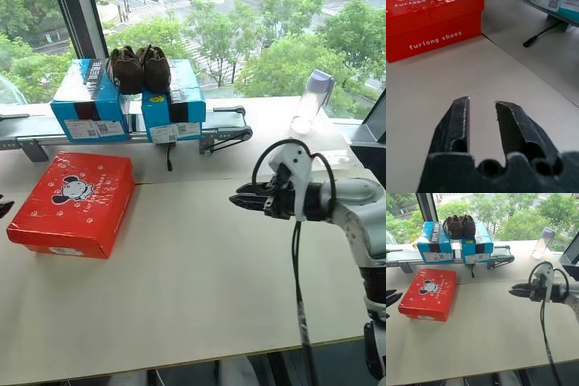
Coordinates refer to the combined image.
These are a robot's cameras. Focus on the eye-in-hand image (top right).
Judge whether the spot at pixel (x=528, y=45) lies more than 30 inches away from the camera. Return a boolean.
false
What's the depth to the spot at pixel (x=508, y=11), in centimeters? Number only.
39.2
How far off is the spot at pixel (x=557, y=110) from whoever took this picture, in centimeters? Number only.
22.9
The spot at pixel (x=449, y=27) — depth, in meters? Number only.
0.290
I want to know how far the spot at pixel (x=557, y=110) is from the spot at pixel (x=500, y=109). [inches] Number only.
6.4
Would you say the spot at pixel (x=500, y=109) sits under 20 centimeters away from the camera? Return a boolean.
true
